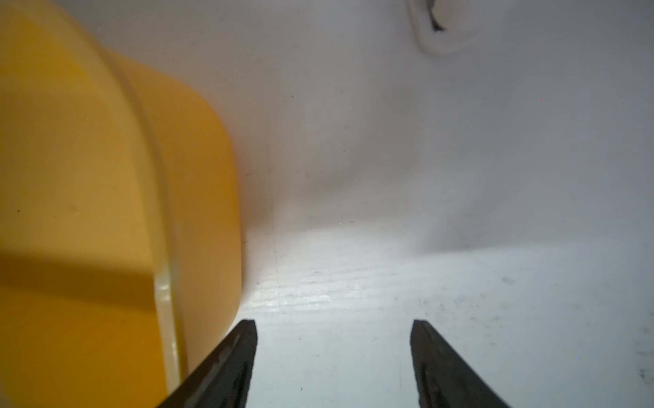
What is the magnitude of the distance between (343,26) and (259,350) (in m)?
0.177

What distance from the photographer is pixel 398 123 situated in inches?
4.20

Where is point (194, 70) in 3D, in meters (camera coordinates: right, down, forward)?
(-0.065, -0.061, 0.113)

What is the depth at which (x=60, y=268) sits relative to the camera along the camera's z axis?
0.155 meters

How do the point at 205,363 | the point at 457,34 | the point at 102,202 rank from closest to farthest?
the point at 205,363
the point at 457,34
the point at 102,202

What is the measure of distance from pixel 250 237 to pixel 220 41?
0.093 m

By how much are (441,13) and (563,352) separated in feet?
0.551

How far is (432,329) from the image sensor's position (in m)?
0.084

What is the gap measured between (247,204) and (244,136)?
0.034 metres

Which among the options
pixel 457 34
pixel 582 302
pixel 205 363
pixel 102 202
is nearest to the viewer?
pixel 205 363

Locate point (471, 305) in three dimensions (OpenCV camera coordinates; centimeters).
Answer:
(7.8, 5.1, 12.3)

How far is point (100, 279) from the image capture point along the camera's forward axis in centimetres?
15.2

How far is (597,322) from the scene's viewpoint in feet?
0.380

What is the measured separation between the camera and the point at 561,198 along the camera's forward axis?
0.105 meters

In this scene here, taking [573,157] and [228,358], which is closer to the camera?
[228,358]

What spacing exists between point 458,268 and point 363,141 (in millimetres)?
78

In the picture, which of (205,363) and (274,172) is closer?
(205,363)

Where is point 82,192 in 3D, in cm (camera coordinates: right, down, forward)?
(-14.8, -0.6, 13.9)

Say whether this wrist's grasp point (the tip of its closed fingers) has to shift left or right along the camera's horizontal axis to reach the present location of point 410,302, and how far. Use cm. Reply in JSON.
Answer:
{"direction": "right", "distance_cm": 4.6}

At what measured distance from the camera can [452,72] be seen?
99 mm

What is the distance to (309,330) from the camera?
141mm

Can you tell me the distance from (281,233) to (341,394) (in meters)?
0.109

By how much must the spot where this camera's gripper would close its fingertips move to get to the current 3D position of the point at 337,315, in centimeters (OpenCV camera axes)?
(0.6, 1.1, 4.0)

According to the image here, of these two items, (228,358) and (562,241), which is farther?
(562,241)

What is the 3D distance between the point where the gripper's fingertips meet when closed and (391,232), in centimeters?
5.5

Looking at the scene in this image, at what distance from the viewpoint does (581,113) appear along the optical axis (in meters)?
0.096

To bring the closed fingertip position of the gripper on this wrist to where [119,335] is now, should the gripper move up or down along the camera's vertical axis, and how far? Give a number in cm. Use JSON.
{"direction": "down", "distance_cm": 2.6}
